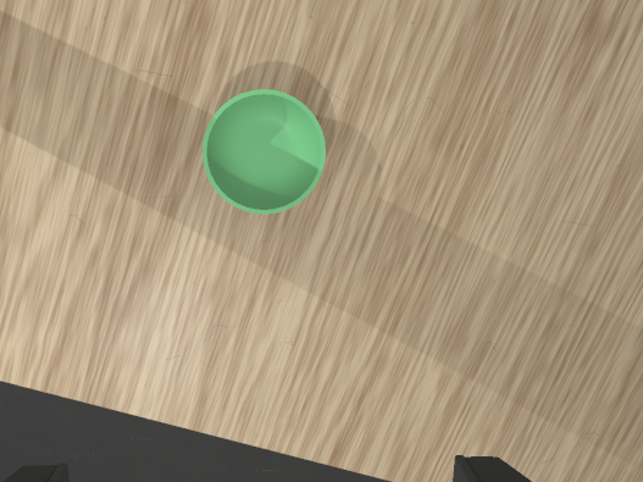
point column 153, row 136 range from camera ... 0.36 metres
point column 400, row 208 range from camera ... 0.40 metres
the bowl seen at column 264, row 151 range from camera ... 0.37 metres
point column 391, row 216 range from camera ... 0.40 metres
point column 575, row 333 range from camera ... 0.45 metres
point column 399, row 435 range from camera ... 0.45 metres
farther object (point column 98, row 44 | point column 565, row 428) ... point column 565, row 428
